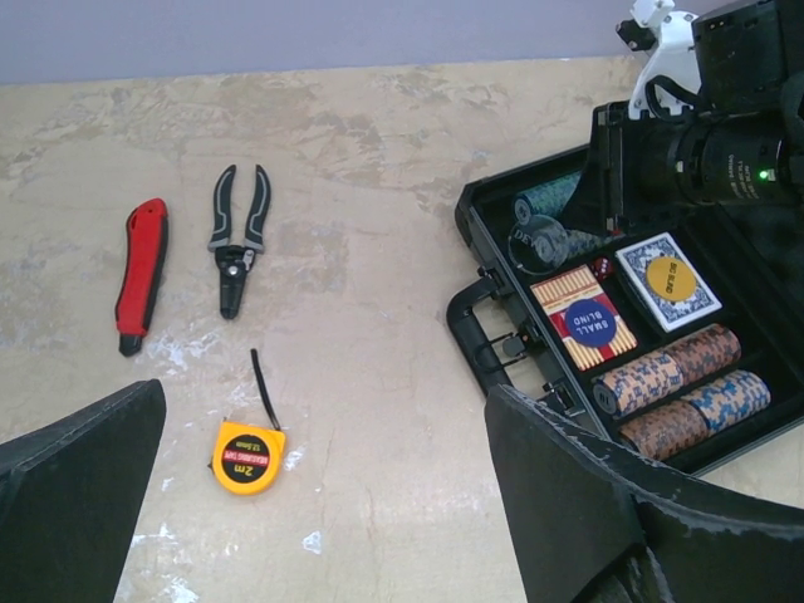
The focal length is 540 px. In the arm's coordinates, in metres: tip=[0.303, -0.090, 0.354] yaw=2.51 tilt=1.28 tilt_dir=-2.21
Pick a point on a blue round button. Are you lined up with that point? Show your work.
Blue round button: at (589, 319)
Going straight down, the gripper lands at: (325, 507)
Offset right in the picture ~ 0.243 m
Offset up in the picture ~ 0.163 m
Picture right, in the arm's axes = (cos(yaw), sin(yaw)) = (cos(2.51), sin(2.51)) = (-0.807, 0.590)
Picture up, in the arm's axes = (-sin(yaw), cos(yaw)) = (-0.590, -0.807)
Move = offset right * picture right + offset up * picture up = 0.243 * (-0.807, 0.590) + 0.163 * (-0.590, -0.807) = (-0.292, 0.012) m
Target = tip + move = (0.303, -0.090) + (-0.292, 0.012) = (0.011, -0.078) m
Length of the move = sqrt((-0.292)**2 + 0.012**2) = 0.292 m
Lined up (within 0.02 m)? 0.292 >= 0.02, so no
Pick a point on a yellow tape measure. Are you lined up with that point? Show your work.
Yellow tape measure: at (249, 446)
Going straight down, the gripper lands at: (325, 507)
Offset right in the picture ~ -0.066 m
Offset up in the picture ~ 0.046 m
Picture right, in the arm's axes = (cos(yaw), sin(yaw)) = (cos(2.51), sin(2.51)) = (-0.807, 0.590)
Picture up, in the arm's axes = (-sin(yaw), cos(yaw)) = (-0.590, -0.807)
Move = offset right * picture right + offset up * picture up = -0.066 * (-0.807, 0.590) + 0.046 * (-0.590, -0.807) = (0.026, -0.076) m
Target = tip + move = (0.303, -0.090) + (0.026, -0.076) = (0.329, -0.166) m
Length of the move = sqrt(0.026**2 + (-0.076)**2) = 0.080 m
Lined up (within 0.02 m)? 0.080 >= 0.02, so no
